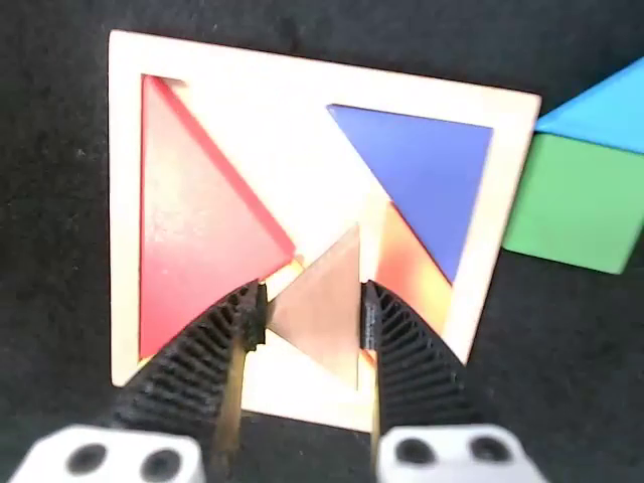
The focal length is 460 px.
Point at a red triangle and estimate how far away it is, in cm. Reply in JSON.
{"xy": [192, 231], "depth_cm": 15.5}
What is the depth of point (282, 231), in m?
0.154
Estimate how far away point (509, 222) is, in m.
0.145
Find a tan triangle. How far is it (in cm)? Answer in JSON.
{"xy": [327, 327], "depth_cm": 12.6}
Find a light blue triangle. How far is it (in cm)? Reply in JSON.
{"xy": [604, 111], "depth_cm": 12.9}
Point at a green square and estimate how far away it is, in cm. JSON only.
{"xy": [569, 206], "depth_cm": 13.9}
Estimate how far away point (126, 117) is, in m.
0.144
